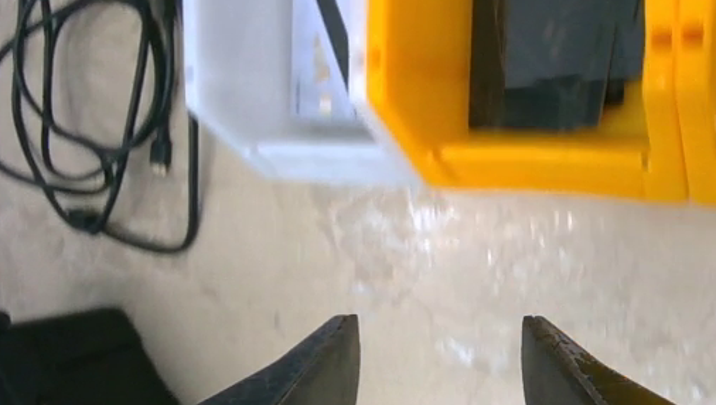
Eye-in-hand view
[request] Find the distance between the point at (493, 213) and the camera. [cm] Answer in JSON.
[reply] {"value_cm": 31.2}
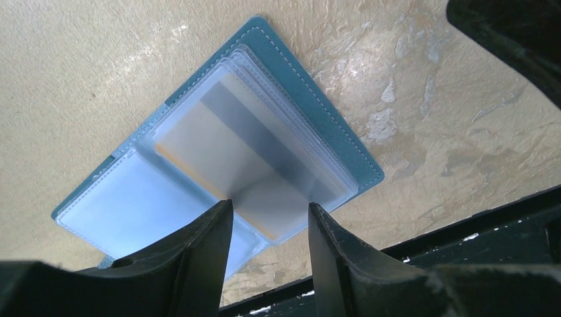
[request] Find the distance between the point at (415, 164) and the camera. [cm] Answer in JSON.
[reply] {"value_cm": 15.7}
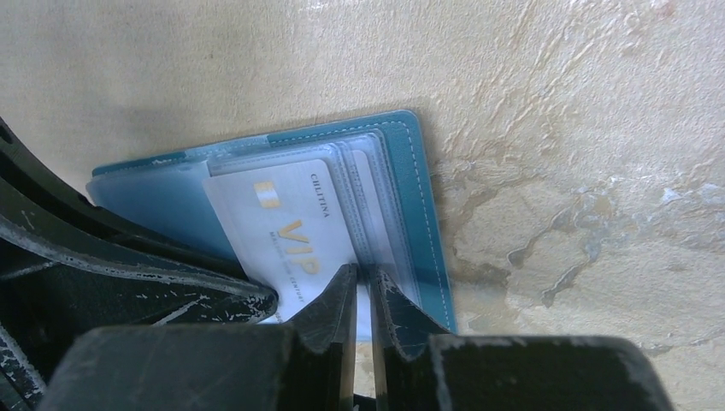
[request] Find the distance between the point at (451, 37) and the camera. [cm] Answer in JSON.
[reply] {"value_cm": 11.5}
